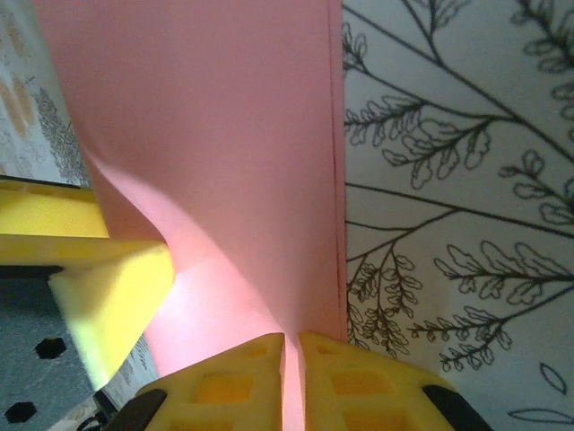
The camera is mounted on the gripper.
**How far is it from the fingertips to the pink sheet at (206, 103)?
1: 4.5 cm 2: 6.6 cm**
2

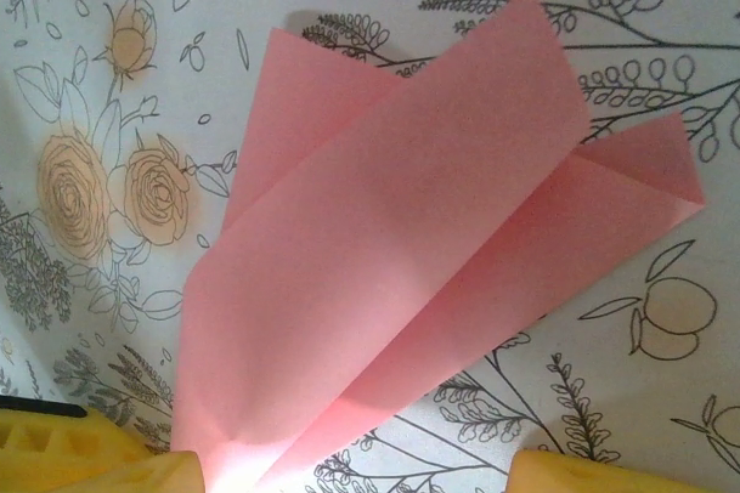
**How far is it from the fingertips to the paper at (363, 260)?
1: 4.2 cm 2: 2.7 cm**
1

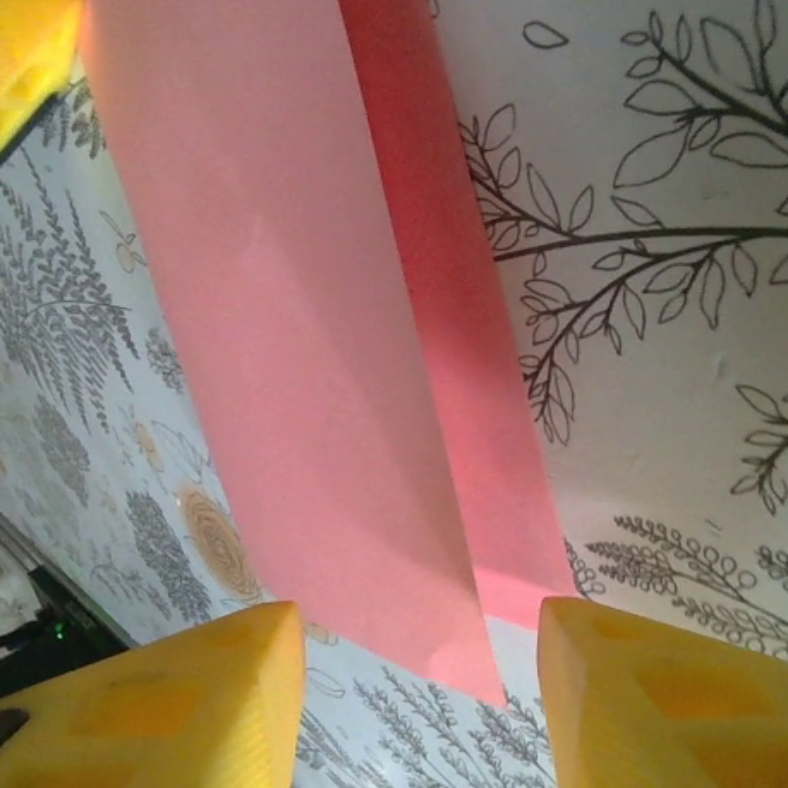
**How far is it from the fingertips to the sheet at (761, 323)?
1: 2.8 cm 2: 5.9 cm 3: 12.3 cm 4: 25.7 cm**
2

